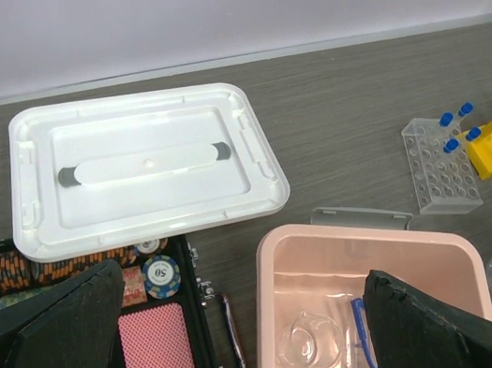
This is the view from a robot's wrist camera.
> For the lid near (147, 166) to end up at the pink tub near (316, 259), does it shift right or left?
right
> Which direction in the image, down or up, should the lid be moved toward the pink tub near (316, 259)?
down
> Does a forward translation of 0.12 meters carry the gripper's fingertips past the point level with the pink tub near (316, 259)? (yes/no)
No.
